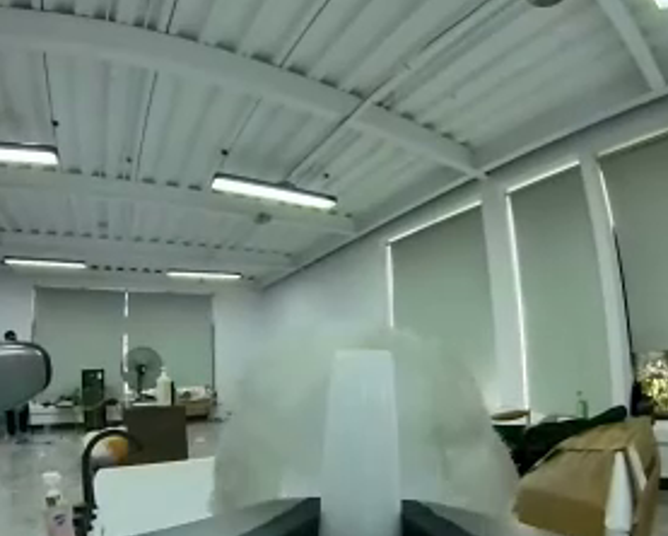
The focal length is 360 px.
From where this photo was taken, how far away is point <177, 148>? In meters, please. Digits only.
3.094
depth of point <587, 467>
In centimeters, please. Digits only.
107.7
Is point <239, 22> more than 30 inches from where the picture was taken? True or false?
true
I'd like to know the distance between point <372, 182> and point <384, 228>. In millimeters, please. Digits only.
931
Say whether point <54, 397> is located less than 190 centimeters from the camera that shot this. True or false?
false
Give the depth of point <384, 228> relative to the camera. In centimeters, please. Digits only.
472.6
